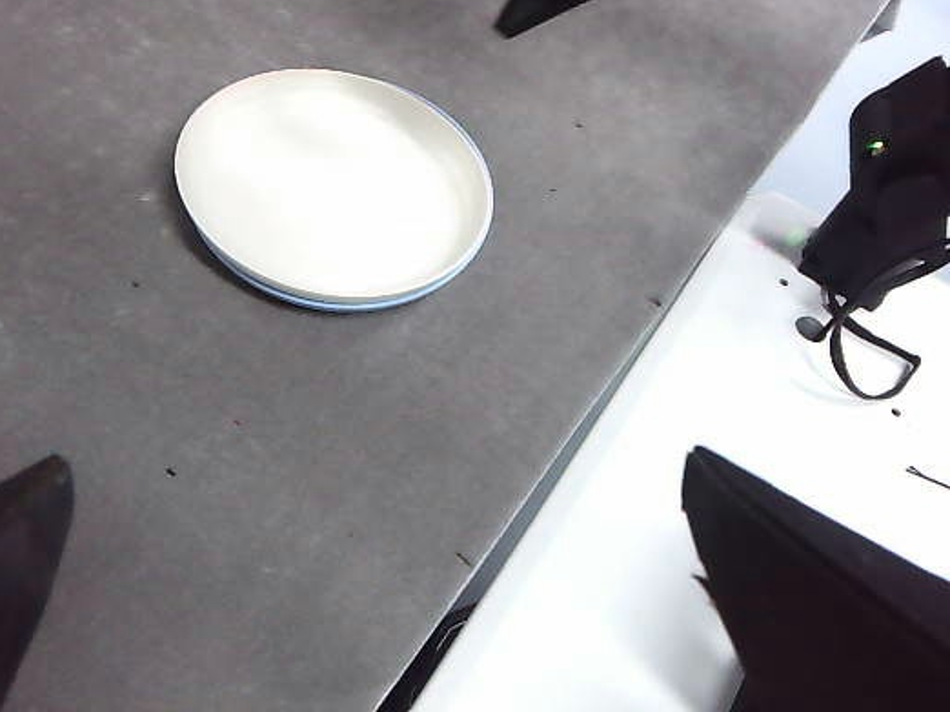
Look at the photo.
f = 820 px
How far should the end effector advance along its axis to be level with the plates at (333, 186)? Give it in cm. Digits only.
42.9

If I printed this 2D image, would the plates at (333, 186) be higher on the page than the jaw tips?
yes

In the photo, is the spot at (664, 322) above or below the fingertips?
above

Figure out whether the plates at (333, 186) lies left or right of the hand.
left

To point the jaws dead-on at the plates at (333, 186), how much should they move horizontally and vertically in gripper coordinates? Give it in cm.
left 3.3, down 6.5

